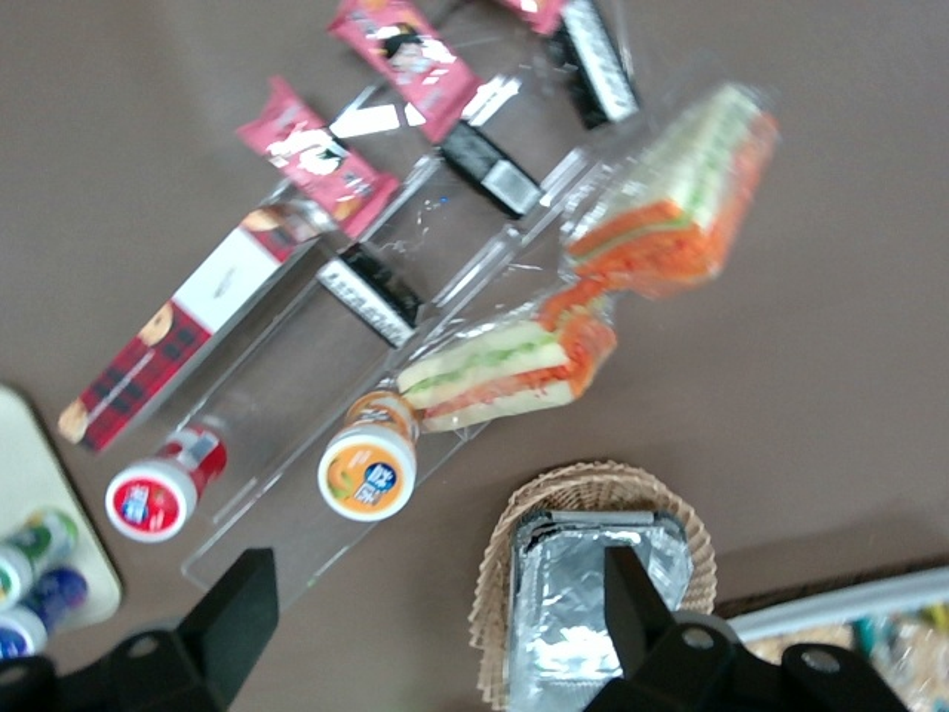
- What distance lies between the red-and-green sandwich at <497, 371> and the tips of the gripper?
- Something like 168 millimeters.
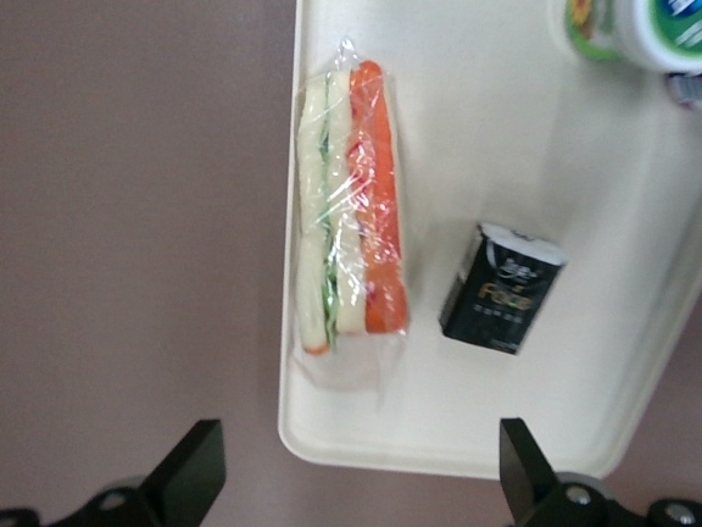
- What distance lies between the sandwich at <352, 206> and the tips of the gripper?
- Something like 105 millimeters.
